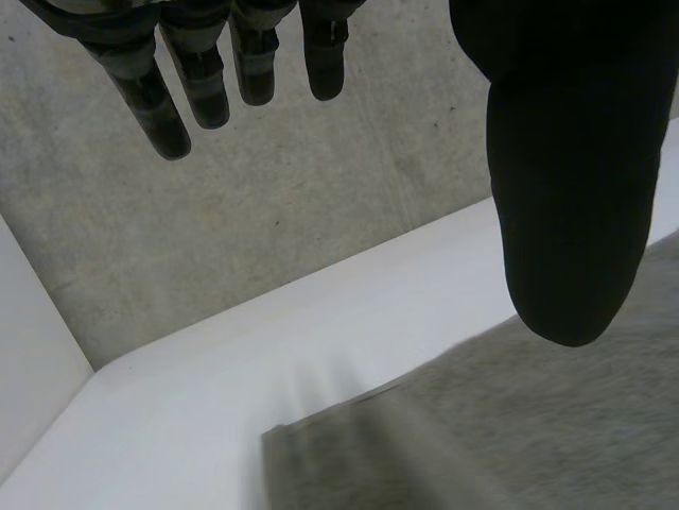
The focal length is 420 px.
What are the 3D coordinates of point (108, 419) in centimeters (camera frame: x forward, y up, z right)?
(45.0, -17.5, -25.2)

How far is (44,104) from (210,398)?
1.610 feet

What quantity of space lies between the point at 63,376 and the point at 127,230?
22.4cm

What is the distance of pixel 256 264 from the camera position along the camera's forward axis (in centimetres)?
68.5

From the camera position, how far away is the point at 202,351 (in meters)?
0.545

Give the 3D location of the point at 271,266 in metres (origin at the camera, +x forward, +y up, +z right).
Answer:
(0.690, -0.013, -0.115)

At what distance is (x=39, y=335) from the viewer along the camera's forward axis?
555 mm

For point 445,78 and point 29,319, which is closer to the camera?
point 29,319

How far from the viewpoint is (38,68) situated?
57.4 centimetres

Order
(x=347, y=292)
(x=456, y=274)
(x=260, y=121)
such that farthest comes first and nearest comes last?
(x=260, y=121)
(x=347, y=292)
(x=456, y=274)

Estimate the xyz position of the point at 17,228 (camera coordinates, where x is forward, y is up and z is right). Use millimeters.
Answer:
(605, 43, -474)

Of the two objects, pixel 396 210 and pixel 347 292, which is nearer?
pixel 347 292

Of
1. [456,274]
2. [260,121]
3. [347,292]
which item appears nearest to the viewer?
[456,274]

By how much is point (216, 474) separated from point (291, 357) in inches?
5.97

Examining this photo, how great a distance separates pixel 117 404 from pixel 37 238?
30.5cm

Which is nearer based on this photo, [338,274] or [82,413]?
[82,413]

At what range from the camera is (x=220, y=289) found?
680mm

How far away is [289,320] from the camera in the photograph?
0.534m

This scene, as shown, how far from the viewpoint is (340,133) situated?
0.673 meters

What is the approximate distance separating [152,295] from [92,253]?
4.23 inches

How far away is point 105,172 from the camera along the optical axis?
2.018ft

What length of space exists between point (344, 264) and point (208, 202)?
236mm

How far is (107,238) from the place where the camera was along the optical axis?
632 millimetres
